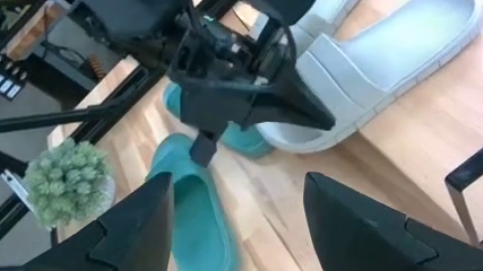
What is the distance that the fingertips are from the teal-green rubber slide sandal located at <206, 251>?

37.6 centimeters

